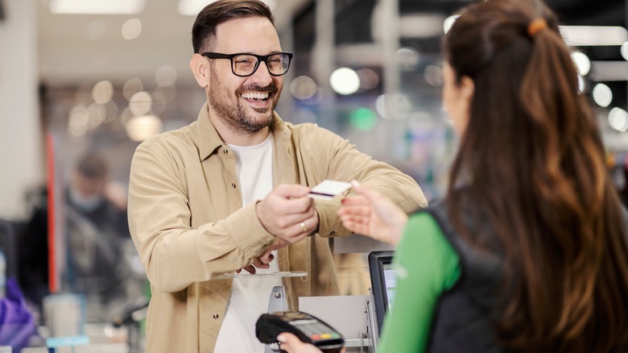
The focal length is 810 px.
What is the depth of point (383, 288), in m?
1.785
